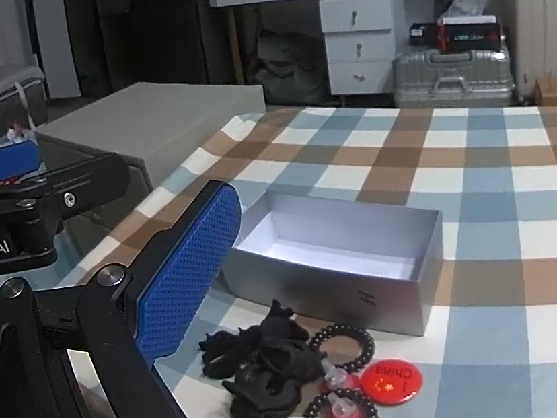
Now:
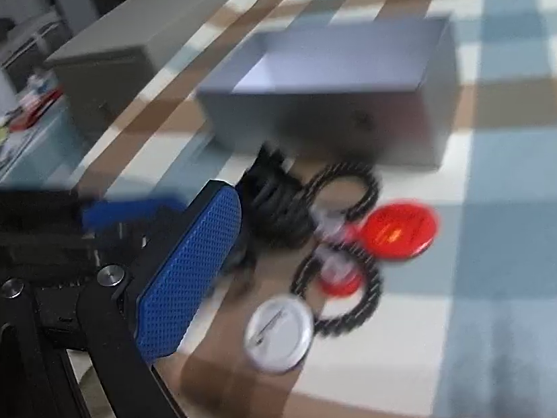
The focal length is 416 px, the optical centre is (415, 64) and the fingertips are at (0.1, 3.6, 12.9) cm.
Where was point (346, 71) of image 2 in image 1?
[348, 248]
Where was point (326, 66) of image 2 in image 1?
[329, 238]
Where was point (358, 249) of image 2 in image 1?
[358, 395]
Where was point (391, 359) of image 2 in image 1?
out of view
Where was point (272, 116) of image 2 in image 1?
[280, 277]
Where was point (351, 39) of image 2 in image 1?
[351, 217]
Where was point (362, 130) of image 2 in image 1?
[361, 303]
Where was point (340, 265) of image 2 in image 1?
[345, 407]
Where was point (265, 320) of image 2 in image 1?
out of view
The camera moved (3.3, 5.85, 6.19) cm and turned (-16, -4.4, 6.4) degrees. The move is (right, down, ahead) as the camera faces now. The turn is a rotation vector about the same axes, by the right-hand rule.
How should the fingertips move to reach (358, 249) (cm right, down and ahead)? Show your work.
In image 1: (358, 395)
Lens distortion: noticeable, but triangulation still works here
Without the rotation = (358, 395) rotated by (16, 4.4, -6.4) degrees = (422, 237)
Disparity in x = 422 - 358 = 64 px
Pixels from centre = 422 - 415 = 7 px
Depth = (focal length × move right - pixels from centre × move ahead) / disparity = (416 × 3.3 - 7 × 6.19) / 64 = (1372.8 - 43.33) / 64 = 1329.47 / 64 = 20.8 cm
Right of the camera ≈ -3.1 cm
Down from the camera ≈ 10.0 cm
Offset = (right, down, depth) - fingertips = (-3.1, 10.0, 20.8) - (0.1, 3.6, 12.9) = (-3.2, 6.4, 7.9) cm
Is that point where the fingertips would close? no
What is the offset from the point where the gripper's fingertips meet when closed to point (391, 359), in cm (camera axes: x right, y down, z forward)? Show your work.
In image 1: out of view, so can't triangulate
Depth ≈ 15.5 cm
Right of the camera ≈ -1.1 cm
Down from the camera ≈ 13.4 cm
Offset = (right, down, depth) - fingertips = (-1.1, 13.4, 15.5) - (0.1, 3.6, 12.9) = (-1.2, 9.8, 2.6) cm
Is that point where the fingertips would close? no
